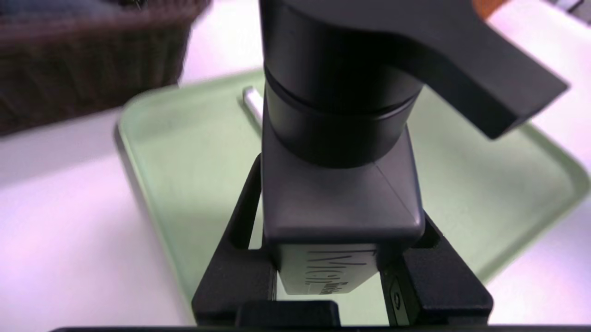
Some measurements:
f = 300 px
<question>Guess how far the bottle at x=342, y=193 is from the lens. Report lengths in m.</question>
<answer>0.069 metres</answer>
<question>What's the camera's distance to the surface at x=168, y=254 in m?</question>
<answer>0.189 metres</answer>
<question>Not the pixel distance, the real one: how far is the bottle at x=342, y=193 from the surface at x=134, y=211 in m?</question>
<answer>0.193 metres</answer>
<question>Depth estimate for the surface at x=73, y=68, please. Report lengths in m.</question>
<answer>0.197 metres</answer>
